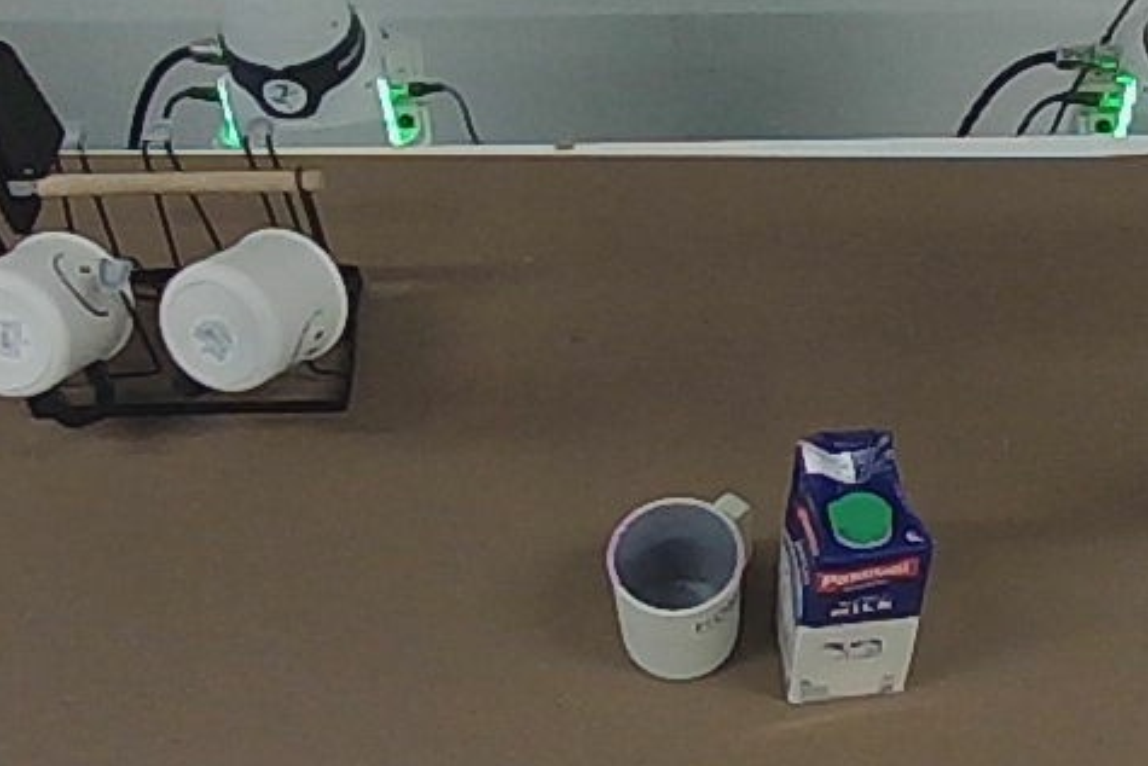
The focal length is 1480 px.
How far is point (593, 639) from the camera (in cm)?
97.5
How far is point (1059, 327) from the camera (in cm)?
114.6
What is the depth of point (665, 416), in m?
1.088
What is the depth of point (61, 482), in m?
1.043
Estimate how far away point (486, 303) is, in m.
1.150
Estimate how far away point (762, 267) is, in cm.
117.6
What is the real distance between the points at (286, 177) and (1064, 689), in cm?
83.8
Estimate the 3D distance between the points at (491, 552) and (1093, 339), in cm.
48.2
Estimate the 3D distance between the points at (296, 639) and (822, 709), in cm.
34.8
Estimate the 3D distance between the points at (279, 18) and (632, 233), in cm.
34.4
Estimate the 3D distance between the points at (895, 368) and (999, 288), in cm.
12.2
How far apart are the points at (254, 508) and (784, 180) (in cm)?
49.9
